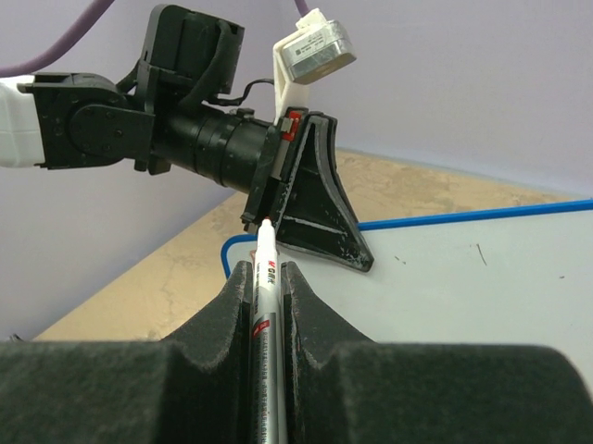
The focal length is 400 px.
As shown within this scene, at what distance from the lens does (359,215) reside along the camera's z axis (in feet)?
2.26

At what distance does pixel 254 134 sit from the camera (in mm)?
301

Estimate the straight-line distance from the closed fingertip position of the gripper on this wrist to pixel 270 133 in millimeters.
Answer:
162

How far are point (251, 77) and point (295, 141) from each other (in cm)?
60.9

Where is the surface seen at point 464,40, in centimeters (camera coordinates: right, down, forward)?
(25.1, -27.3, 61.8)

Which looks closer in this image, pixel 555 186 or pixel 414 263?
pixel 414 263

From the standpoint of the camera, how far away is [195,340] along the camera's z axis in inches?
3.53

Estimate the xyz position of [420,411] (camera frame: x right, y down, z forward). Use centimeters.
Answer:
(1.1, 1.6, 3.5)

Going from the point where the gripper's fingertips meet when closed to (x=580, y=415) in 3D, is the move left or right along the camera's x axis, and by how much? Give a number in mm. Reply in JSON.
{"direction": "right", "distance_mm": 33}

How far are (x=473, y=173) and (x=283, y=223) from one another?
1.755ft

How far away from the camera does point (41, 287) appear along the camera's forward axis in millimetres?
647

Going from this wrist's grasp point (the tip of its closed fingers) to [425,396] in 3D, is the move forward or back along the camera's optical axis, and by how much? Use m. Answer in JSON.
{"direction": "back", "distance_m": 0.112}

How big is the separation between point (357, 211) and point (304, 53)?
1.477 feet

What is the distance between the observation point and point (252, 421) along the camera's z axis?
89 mm

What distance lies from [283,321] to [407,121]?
72.5 centimetres

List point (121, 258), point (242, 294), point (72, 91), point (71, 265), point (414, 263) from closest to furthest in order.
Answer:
point (242, 294), point (72, 91), point (414, 263), point (71, 265), point (121, 258)

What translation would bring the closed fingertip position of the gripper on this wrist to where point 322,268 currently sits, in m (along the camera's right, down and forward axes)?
(0.032, 0.011, 0.191)

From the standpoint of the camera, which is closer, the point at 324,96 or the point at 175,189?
the point at 175,189

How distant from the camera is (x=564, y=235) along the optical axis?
28.6cm

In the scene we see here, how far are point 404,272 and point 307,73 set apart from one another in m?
0.17

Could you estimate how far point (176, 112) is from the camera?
0.31 m

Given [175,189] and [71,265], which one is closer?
[71,265]

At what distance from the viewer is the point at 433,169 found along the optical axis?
0.77 meters

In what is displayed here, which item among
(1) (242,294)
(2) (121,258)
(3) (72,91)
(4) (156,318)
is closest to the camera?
(1) (242,294)

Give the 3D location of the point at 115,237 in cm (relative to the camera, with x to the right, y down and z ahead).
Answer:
(-33.2, 2.8, 71.5)

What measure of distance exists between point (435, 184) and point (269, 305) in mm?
641

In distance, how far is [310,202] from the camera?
30.4 centimetres
